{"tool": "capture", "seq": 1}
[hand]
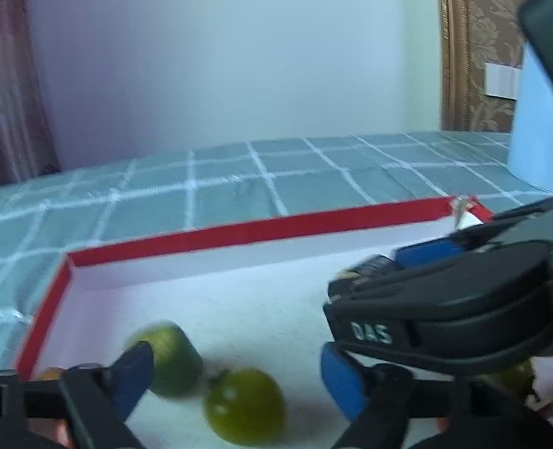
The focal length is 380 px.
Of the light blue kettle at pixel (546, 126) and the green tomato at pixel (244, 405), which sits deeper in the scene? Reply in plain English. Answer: The more distant is the light blue kettle.
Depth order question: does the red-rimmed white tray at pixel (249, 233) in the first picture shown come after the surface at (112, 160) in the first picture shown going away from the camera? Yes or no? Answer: no
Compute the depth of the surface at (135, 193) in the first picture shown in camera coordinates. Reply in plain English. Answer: Approximately 42.8 cm.
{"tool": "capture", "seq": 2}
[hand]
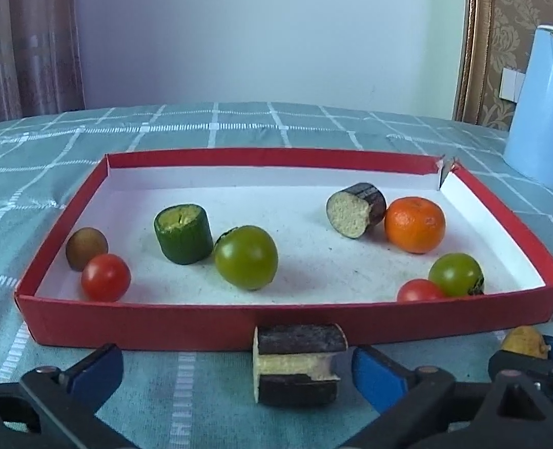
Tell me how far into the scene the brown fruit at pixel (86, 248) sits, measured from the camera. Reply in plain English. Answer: That's 20.6 cm.
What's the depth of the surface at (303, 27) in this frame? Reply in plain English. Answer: It's about 102.6 cm away.
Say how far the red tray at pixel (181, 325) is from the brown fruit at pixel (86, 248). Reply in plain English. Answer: My estimate is 9.0 cm.
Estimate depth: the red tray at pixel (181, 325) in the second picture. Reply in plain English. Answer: Looks like 15.9 cm.
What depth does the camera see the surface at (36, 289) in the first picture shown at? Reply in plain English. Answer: I'd estimate 26.2 cm.
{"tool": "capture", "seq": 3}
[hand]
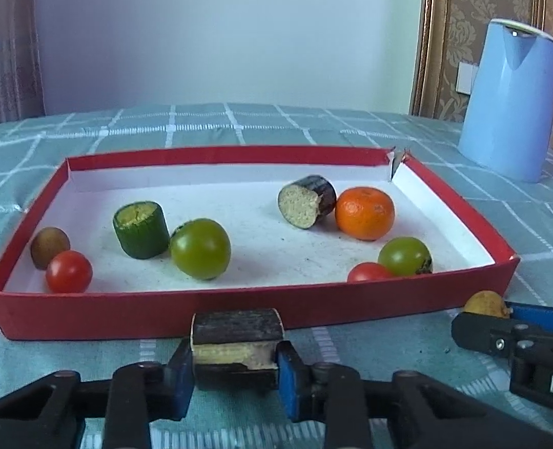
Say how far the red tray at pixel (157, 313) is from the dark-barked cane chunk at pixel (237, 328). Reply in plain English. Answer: Roughly 4.9 cm in a straight line.
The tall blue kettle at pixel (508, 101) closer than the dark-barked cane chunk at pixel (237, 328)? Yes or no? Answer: no
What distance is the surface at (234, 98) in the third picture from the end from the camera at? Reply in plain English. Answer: 106.9 cm or so.
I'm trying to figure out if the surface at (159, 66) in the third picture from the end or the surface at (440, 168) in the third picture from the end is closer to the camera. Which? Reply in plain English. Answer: the surface at (440, 168) in the third picture from the end
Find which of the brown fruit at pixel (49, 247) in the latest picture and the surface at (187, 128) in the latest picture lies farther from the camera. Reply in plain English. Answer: The more distant is the surface at (187, 128) in the latest picture.
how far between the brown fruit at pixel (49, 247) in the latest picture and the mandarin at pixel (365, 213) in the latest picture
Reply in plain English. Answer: Just about 21.1 cm.
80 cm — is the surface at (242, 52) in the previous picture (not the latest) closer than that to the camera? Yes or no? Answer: no
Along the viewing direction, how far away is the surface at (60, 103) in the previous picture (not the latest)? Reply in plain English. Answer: 114.1 cm, roughly.
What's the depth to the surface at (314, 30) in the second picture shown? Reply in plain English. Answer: 102.5 cm or so.
